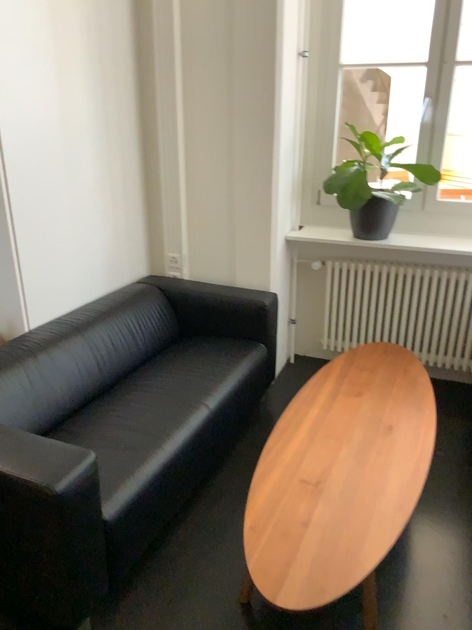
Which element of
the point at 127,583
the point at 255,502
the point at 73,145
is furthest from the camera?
the point at 73,145

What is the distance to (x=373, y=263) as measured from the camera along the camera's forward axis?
10.2 ft

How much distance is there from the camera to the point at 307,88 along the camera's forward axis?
3.09 meters

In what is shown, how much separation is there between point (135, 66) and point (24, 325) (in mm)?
1515

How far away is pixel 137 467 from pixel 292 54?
227 cm

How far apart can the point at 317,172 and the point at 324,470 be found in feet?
6.77

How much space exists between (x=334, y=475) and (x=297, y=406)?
0.46 meters

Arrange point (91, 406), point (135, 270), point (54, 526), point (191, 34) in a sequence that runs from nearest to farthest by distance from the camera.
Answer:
point (54, 526)
point (91, 406)
point (191, 34)
point (135, 270)

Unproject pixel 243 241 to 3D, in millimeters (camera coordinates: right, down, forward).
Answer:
(48, -383, 2990)

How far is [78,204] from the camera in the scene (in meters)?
2.62

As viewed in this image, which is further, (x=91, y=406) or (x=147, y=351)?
(x=147, y=351)

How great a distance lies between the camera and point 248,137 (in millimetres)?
2787

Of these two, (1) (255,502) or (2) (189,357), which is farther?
(2) (189,357)

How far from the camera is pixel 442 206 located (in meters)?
3.06

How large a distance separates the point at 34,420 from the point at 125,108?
176cm

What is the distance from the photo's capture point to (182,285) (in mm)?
2951

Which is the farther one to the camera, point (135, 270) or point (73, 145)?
point (135, 270)

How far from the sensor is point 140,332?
2.72 m

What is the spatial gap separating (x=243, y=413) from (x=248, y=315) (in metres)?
0.52

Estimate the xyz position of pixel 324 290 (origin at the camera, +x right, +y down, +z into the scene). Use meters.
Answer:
(0.57, -0.11, 3.35)

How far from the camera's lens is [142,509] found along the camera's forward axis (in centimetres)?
183

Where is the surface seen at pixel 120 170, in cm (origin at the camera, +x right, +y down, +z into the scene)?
(-64, -77, 291)

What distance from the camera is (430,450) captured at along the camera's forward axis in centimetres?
201
